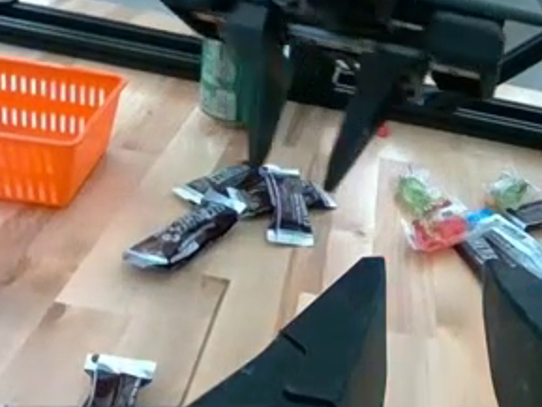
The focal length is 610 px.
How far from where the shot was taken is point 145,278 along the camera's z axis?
15.04 inches

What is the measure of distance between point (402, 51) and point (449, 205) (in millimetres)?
206

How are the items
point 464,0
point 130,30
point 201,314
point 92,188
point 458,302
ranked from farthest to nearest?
point 464,0 > point 130,30 > point 92,188 > point 458,302 > point 201,314

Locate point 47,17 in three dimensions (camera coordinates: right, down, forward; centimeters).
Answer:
(-22.9, -19.5, 67.7)

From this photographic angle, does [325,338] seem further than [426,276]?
No

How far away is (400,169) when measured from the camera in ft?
1.73

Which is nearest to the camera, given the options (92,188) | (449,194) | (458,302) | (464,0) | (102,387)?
(102,387)

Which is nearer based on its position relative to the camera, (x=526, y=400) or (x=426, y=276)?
(x=526, y=400)

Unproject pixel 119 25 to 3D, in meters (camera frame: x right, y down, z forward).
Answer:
(-0.157, -0.190, 0.675)

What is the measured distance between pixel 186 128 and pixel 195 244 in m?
0.17

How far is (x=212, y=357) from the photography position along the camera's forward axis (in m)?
0.34

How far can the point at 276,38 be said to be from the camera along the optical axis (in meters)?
0.34

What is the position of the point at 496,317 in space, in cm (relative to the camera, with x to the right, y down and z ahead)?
(3.5, 1.8, 9.2)

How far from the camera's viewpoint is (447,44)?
28.7 cm

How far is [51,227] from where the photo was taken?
1.354ft

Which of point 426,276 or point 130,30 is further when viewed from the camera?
point 130,30

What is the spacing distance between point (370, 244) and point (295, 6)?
184 mm

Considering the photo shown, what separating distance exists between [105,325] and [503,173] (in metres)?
0.37

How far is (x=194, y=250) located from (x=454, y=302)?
0.560 feet

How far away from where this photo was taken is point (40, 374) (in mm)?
319

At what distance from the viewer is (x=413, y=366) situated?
339 mm

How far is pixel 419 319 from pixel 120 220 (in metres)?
0.21

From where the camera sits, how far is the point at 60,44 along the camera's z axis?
2.089ft
